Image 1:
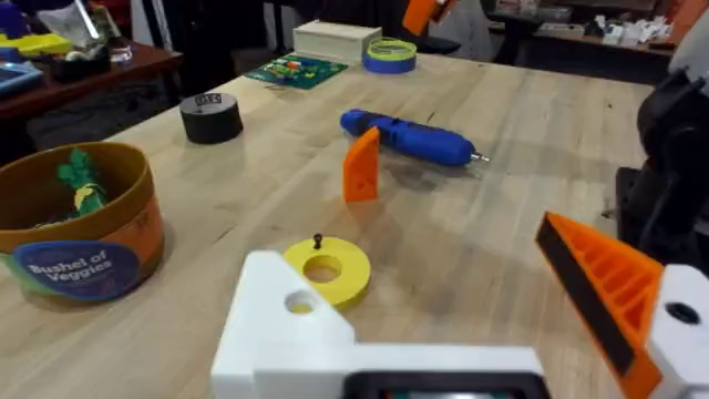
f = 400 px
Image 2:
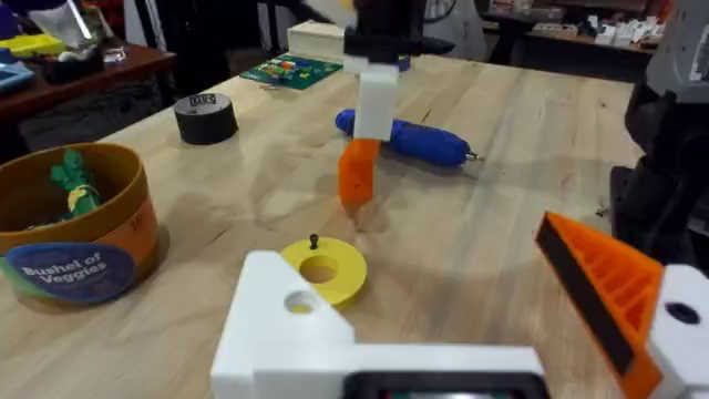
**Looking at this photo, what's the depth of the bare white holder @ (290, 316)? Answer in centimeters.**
12.8 cm

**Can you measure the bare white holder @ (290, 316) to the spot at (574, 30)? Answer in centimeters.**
185.5 cm

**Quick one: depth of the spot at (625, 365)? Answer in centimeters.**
13.8 cm

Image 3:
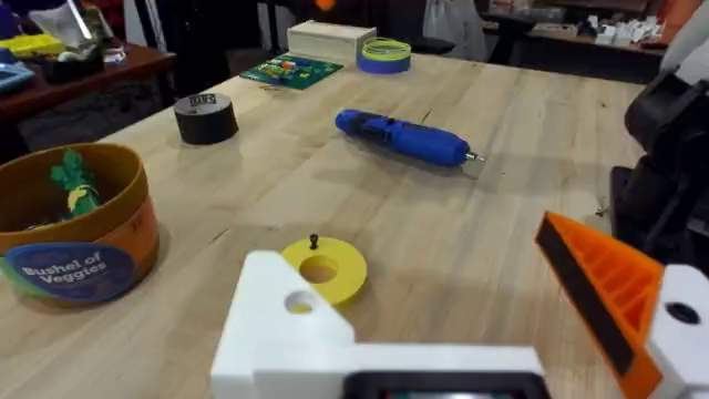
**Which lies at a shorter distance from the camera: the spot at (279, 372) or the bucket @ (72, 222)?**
The spot at (279, 372)

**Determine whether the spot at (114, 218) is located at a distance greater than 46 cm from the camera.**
No

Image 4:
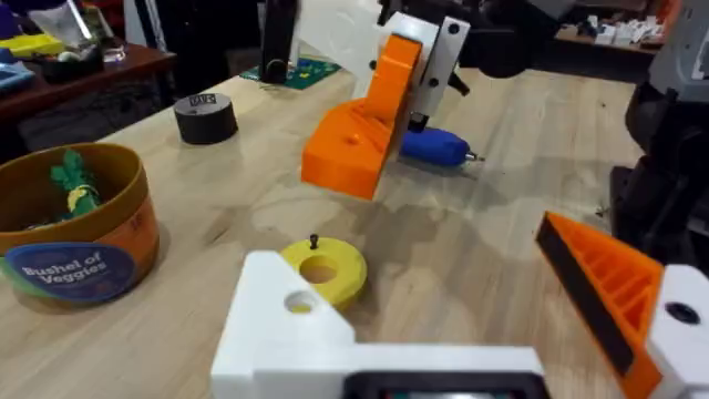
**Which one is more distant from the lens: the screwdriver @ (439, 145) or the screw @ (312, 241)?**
The screwdriver

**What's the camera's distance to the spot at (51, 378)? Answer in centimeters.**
30.7 cm

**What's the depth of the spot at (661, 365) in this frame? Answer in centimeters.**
12.2 cm

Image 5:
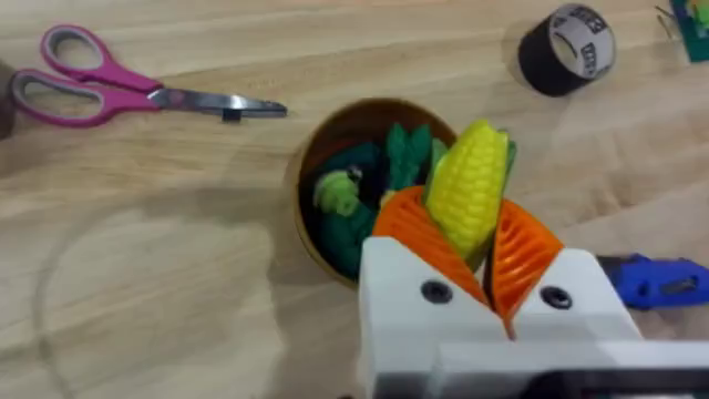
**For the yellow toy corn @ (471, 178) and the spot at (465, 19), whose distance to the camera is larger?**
The spot at (465, 19)

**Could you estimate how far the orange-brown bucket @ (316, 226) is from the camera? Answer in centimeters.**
33.0 cm

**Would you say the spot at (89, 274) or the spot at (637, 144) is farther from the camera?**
The spot at (637, 144)

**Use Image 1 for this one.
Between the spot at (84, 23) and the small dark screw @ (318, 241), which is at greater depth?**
The spot at (84, 23)

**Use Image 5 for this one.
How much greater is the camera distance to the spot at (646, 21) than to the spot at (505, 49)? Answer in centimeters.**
8.5 cm

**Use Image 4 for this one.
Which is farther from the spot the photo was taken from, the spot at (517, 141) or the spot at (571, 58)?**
The spot at (571, 58)

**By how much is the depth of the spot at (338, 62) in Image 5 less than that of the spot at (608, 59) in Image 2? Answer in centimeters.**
113.5 cm

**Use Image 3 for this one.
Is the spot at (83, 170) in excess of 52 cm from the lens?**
No

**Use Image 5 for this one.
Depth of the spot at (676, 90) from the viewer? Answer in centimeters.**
54.9 cm

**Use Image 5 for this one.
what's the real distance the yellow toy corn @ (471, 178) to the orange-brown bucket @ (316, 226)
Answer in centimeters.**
19.0 cm

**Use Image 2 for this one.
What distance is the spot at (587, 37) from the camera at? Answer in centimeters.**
153.9 cm

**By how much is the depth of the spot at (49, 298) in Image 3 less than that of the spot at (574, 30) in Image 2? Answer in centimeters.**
124.0 cm

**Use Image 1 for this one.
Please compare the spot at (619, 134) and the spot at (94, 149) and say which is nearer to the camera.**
The spot at (94, 149)

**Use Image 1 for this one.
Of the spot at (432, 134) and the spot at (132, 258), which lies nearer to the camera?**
The spot at (132, 258)

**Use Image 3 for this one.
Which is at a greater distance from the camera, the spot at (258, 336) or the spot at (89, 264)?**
The spot at (89, 264)

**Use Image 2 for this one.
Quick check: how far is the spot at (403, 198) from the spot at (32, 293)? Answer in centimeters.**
37.5 cm

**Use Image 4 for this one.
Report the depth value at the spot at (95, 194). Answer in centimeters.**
37.1 cm

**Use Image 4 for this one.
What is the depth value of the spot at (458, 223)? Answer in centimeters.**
45.5 cm

